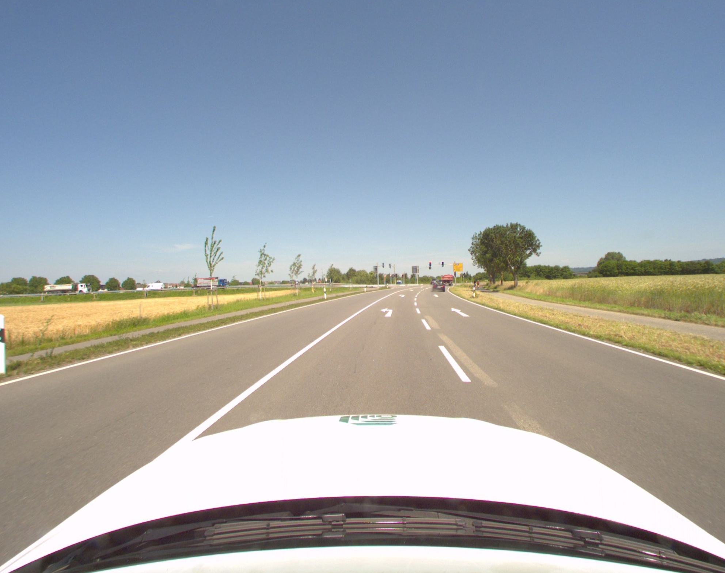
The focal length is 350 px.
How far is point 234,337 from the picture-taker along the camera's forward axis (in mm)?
10117

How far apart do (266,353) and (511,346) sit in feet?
18.2

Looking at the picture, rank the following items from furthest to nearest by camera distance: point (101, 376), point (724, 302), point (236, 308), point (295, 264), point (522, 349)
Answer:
point (295, 264) → point (236, 308) → point (724, 302) → point (522, 349) → point (101, 376)

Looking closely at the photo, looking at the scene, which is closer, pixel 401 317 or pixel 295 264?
pixel 401 317

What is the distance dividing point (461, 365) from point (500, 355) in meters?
1.31

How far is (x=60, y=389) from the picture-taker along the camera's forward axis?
5087 mm

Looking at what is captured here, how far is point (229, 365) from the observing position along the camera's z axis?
656 cm

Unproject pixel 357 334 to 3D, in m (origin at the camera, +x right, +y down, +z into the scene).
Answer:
(-0.14, 1.37, 10.35)

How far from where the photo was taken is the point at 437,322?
1307 centimetres

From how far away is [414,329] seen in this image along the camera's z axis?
11338 millimetres

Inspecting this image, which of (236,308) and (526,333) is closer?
(526,333)

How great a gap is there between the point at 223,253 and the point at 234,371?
2289cm

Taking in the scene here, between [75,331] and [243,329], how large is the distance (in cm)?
996

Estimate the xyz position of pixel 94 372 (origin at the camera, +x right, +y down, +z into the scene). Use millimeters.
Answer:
(-4676, 1467, 6207)

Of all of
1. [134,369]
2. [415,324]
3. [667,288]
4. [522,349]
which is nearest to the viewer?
[134,369]

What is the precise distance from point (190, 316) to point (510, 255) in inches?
1614

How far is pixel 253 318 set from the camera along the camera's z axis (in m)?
15.5

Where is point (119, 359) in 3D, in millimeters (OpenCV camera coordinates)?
(-4970, 1475, 7284)

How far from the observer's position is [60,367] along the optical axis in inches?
260

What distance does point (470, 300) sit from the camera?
1089 inches

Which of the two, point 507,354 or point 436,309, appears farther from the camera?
point 436,309

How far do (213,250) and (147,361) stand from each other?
2185 centimetres

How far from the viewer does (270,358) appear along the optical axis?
23.5 feet
